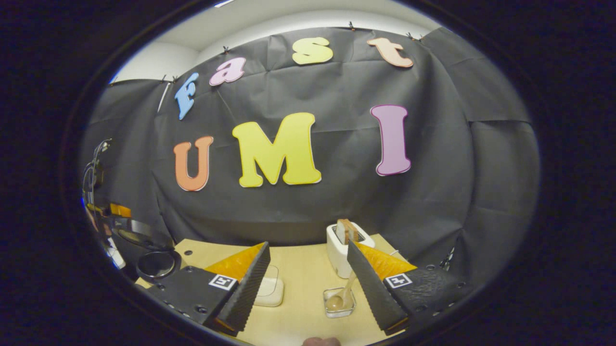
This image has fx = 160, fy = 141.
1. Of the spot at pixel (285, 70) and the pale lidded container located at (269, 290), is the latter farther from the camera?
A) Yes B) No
B)
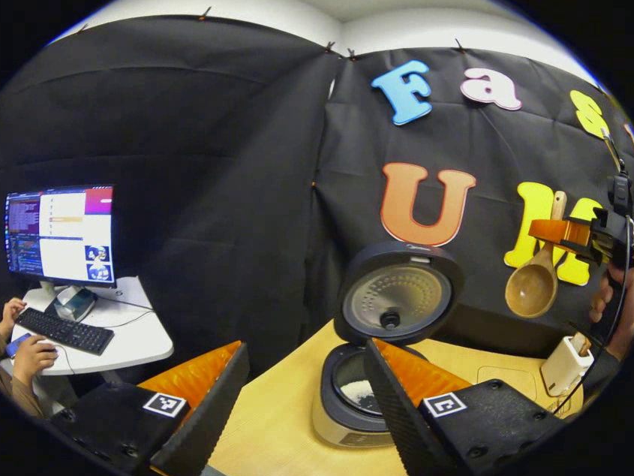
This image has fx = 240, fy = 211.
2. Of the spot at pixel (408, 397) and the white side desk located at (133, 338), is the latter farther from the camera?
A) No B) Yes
B)
